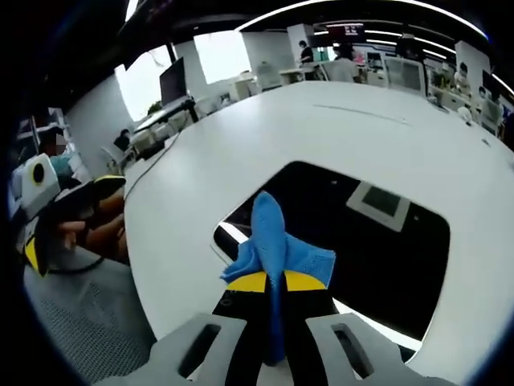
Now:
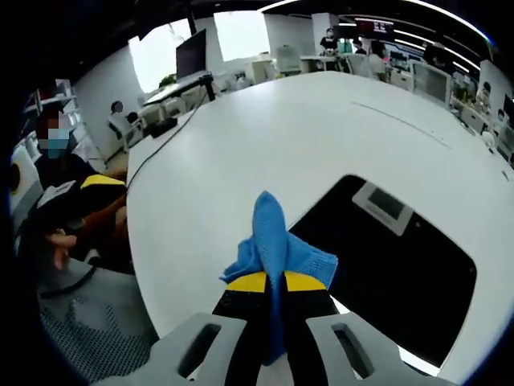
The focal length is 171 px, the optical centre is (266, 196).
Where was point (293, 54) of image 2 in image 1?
[272, 69]
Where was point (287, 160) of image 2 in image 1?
[249, 159]
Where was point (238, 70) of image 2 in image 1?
[222, 91]
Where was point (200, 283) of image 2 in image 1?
[178, 254]
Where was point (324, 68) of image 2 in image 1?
[304, 79]
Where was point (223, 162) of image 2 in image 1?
[200, 169]
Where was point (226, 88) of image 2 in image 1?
[212, 111]
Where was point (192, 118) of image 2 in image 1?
[178, 138]
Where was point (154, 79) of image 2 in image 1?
[142, 106]
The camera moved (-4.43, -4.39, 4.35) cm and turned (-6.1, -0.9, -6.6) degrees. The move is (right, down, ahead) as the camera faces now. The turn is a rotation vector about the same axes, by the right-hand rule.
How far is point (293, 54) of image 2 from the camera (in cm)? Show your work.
In image 1: (272, 69)
Lens distortion: too large to triangulate
Estimated depth ≈ 251.2 cm
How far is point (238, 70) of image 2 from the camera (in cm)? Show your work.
In image 1: (222, 91)
Lens distortion: too large to triangulate
Estimated depth ≈ 377.8 cm
